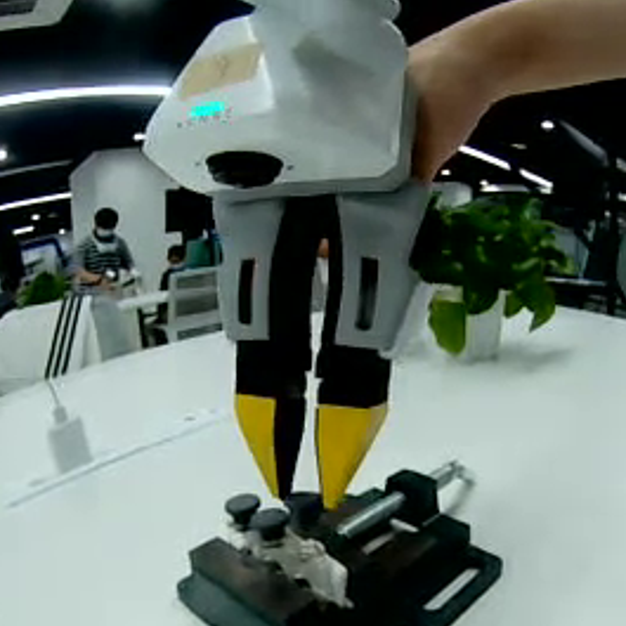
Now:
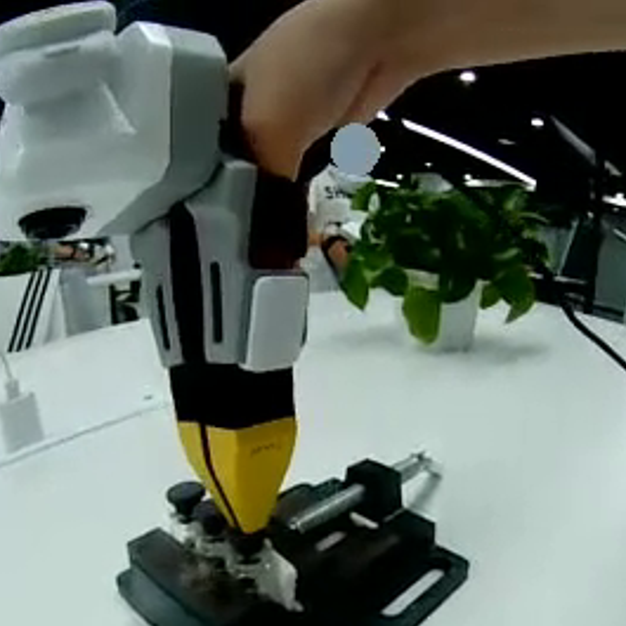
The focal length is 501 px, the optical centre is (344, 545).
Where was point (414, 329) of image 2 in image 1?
[442, 341]
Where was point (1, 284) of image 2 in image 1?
[33, 312]
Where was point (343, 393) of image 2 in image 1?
hidden
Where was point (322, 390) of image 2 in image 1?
hidden
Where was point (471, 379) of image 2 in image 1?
[501, 386]
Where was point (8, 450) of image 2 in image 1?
[57, 472]
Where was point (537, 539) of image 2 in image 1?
[566, 537]
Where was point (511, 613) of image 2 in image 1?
[543, 605]
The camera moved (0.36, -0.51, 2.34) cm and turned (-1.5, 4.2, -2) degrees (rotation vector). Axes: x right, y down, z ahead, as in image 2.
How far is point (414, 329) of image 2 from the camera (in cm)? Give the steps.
Match in image 1: (442, 341)
Lens distortion: too large to triangulate
Depth ≈ 71.0 cm
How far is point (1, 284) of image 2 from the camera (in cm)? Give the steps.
Match in image 1: (33, 312)
Lens distortion: too large to triangulate
Depth ≈ 81.4 cm
